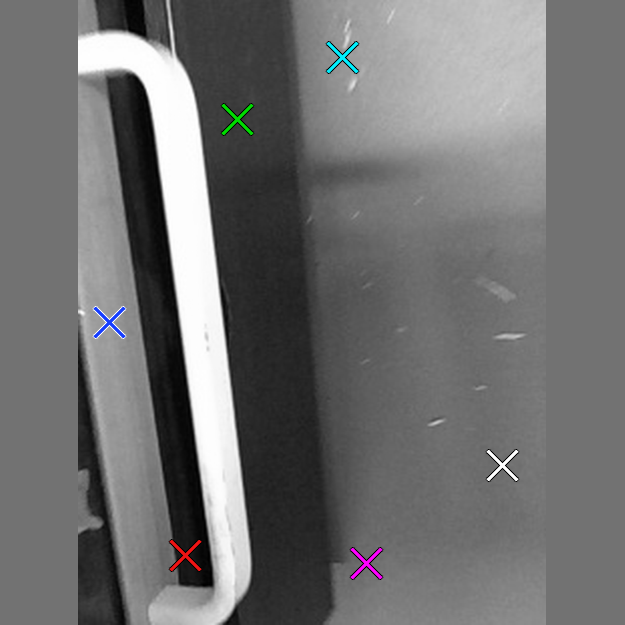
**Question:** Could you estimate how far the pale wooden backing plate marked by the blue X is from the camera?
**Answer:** It's 21.1 cm away.

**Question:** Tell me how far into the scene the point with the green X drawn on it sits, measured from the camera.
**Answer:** 28.4 cm.

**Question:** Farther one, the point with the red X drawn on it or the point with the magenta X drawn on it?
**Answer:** The point with the magenta X drawn on it, it's more distant.

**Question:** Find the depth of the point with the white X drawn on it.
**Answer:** 34.8 cm, roughly.

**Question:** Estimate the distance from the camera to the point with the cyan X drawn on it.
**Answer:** Depth: 33.5 cm.

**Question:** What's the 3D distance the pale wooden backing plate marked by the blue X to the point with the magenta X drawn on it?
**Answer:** ~22.2 cm

